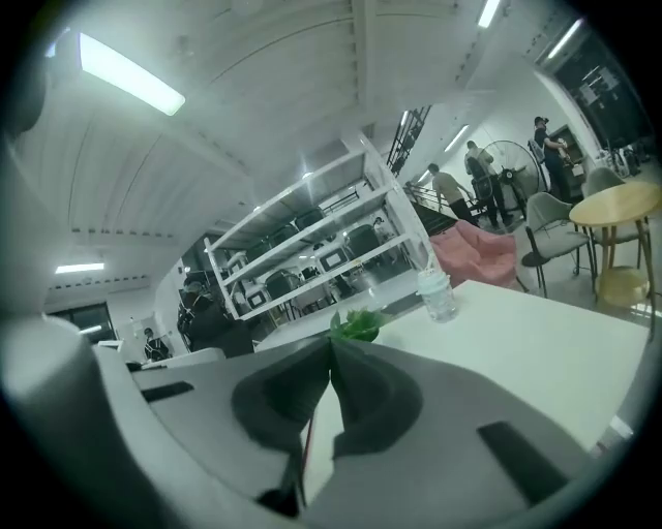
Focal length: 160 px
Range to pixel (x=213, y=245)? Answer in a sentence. The depth at pixel (x=213, y=245) is 146 cm.
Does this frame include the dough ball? No
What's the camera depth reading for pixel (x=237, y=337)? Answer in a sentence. Along the camera's viewing axis, pixel (x=237, y=337) is 70 cm out.
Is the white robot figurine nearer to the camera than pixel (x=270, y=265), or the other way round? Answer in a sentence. I can't tell, because I don't see any white robot figurine.
